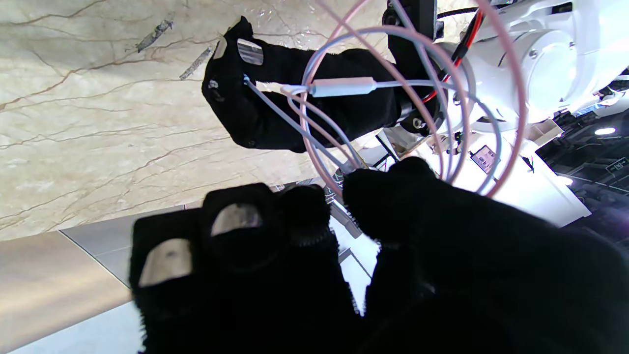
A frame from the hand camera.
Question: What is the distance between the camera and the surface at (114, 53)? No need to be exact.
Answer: 23 centimeters

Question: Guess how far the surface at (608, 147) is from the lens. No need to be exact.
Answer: 388 centimeters

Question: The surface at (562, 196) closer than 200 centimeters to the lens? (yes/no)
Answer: No

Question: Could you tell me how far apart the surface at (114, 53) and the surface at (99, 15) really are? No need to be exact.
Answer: 3 centimeters

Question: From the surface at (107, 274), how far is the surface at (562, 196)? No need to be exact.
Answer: 501 centimeters

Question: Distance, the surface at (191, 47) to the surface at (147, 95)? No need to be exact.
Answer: 7 centimeters

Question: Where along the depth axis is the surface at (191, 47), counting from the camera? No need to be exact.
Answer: 27 centimeters

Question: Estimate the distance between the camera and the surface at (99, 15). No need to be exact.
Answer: 20 centimeters

